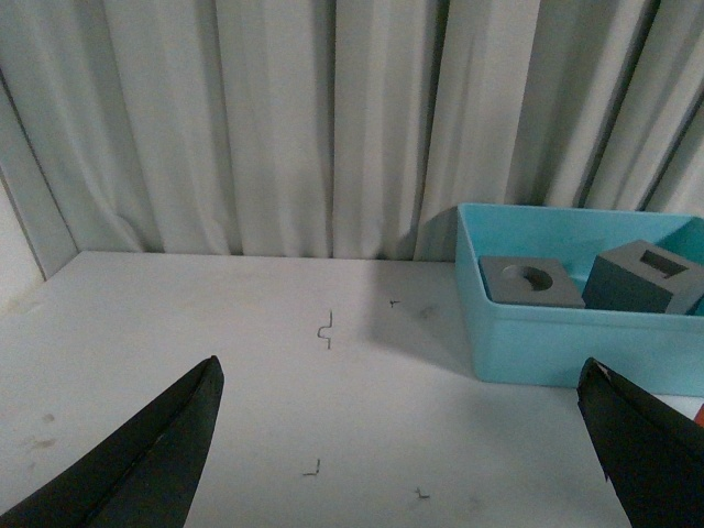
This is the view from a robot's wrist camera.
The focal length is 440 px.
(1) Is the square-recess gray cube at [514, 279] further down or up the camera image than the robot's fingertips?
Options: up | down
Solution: up
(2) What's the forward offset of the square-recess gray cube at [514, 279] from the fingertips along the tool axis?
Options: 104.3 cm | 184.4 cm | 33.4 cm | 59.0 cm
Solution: 33.4 cm
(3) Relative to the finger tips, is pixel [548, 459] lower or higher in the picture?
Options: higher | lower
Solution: lower
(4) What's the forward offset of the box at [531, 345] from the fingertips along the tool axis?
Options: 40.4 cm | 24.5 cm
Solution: 24.5 cm
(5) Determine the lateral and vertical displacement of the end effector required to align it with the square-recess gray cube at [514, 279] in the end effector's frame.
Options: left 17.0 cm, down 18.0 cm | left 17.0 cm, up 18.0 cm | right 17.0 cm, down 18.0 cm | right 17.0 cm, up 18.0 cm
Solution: right 17.0 cm, down 18.0 cm
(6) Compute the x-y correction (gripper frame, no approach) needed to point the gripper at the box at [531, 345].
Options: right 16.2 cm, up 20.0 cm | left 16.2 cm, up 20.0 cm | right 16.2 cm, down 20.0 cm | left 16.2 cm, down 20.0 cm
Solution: right 16.2 cm, down 20.0 cm
